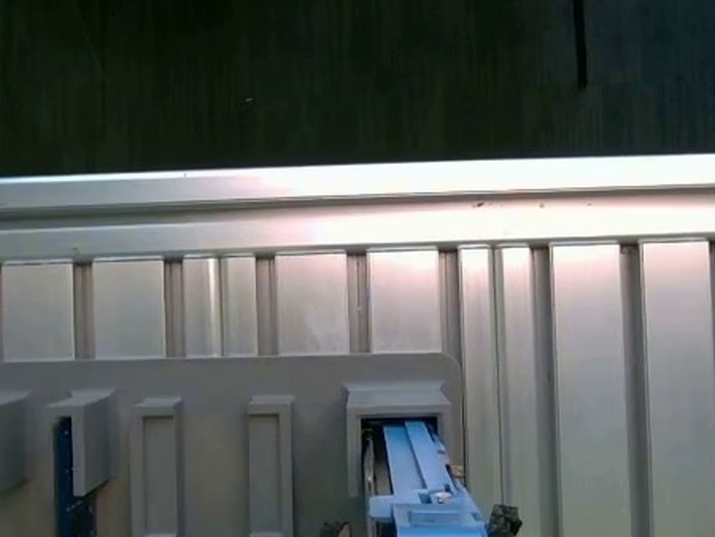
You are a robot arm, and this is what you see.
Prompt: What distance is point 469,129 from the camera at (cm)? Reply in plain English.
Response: From the lens, point 469,129 is about 109.1 cm away.

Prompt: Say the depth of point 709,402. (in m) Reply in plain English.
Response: In this image, the depth of point 709,402 is roughly 0.267 m.

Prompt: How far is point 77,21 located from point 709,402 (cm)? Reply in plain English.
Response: The real-world distance between point 77,21 and point 709,402 is approximately 116.7 cm.

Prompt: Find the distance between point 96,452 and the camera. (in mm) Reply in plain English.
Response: From the lens, point 96,452 is about 251 mm away.

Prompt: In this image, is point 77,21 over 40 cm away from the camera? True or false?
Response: True.

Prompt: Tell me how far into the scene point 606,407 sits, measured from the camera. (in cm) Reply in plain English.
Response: From the viewpoint of this photo, point 606,407 is 26.8 cm away.

